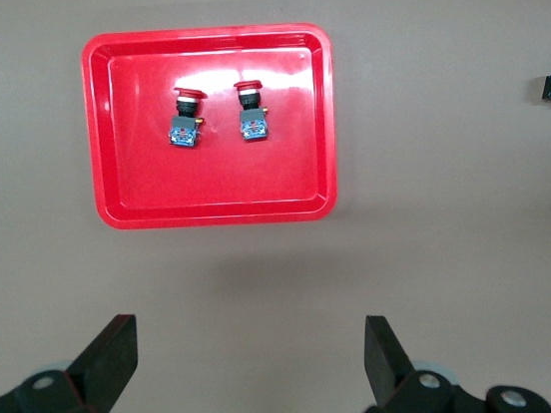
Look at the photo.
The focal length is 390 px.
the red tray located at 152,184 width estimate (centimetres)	32.9
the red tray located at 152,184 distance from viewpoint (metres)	0.556
